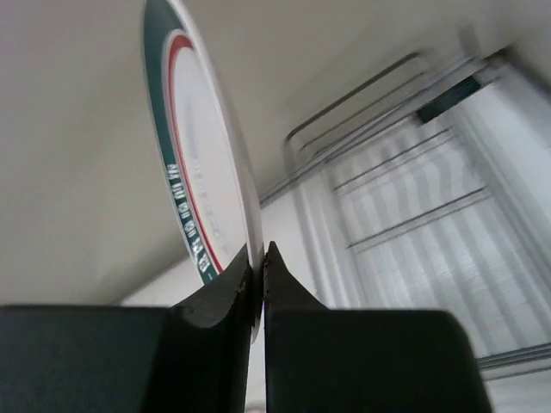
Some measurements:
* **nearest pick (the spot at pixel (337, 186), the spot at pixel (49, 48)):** The spot at pixel (49, 48)
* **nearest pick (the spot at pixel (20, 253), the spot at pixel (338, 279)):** The spot at pixel (338, 279)
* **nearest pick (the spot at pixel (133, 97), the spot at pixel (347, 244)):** The spot at pixel (133, 97)
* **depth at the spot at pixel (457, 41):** 0.524 meters
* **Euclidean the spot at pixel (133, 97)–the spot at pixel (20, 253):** 0.484 meters
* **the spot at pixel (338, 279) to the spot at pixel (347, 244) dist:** 0.058 meters
